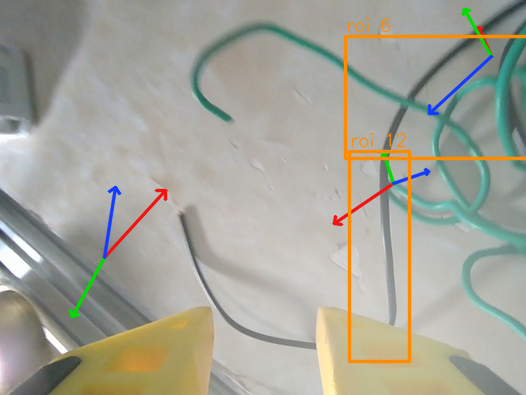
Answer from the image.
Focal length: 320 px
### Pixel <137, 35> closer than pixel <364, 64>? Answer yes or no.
no

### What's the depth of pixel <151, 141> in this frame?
19.4 centimetres

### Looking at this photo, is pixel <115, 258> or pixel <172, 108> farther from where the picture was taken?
pixel <115, 258>

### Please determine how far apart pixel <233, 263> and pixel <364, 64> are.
11.6 centimetres

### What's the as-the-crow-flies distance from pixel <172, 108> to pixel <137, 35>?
5.1 centimetres

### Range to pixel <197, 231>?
18.5 centimetres

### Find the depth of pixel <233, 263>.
17.6 centimetres

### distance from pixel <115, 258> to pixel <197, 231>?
7.5 centimetres

